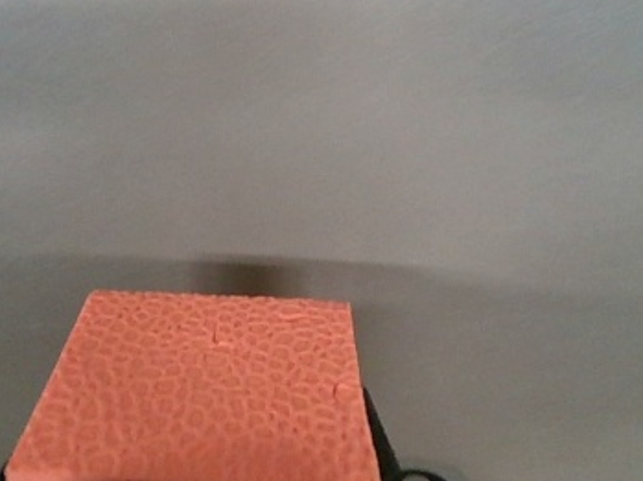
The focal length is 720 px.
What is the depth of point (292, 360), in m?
0.143
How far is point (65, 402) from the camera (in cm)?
13.0
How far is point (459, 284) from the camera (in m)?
0.202
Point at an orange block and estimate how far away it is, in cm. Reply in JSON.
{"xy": [194, 459], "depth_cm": 11.9}
